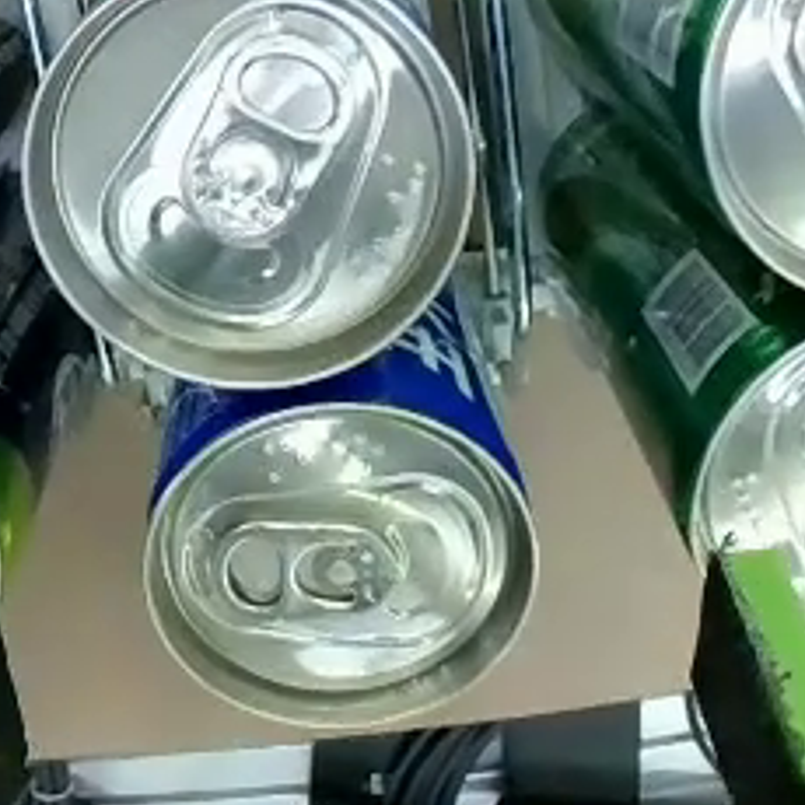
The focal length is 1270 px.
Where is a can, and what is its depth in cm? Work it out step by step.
Position in the image: (246, 138)
Edge pixels: (42, 254), (439, 55)
Size in pixels = sqrt((439 - 42)**2 + (254 - 55)**2) = 444 px
Real size ~ 5.1 cm
Distance = focal length * real size / size in pixels = 1270 * 5.1 / 444 = 14.6 cm
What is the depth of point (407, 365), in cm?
16.3
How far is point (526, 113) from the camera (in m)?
0.273
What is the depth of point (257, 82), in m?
0.139
